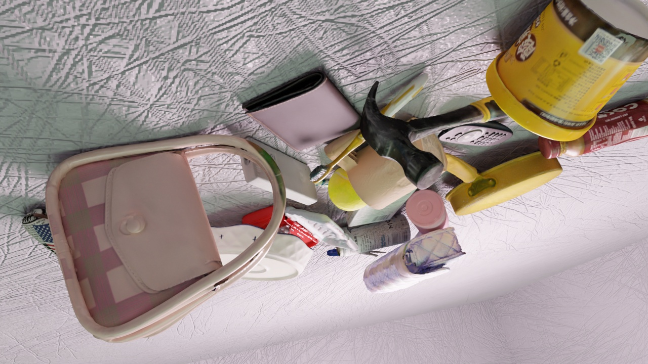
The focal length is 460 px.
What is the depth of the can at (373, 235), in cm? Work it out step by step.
Opposite edges: (327, 251), (410, 231)
Actual span ≈ 16.9 cm
Span in pixels = √((410 - 327)² + (251 - 231)²) = 85 px
Depth = focal length · actual span / span in pixels = 460 · 16.9 / 85 = 91.5 cm
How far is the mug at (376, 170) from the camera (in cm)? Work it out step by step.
Opposite edges: (326, 155), (443, 149)
Actual span ≈ 15.0 cm
Span in pixels = √((443 - 326)² + (155 - 149)²) = 117 px
Depth = focal length · actual span / span in pixels = 460 · 15.0 / 117 = 59.0 cm
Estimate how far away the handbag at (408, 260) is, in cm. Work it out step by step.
Opposite edges: (363, 281), (459, 243)
Actual span ≈ 19.1 cm
Span in pixels = √((459 - 363)² + (281 - 243)²) = 103 px
Depth = focal length · actual span / span in pixels = 460 · 19.1 / 103 = 85.3 cm
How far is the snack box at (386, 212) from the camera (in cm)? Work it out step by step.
Opposite edges: (346, 213), (414, 191)
Actual span ≈ 12.3 cm
Span in pixels = √((414 - 346)² + (213 - 191)²) = 71 px
Depth = focal length · actual span / span in pixels = 460 · 12.3 / 71 = 79.7 cm
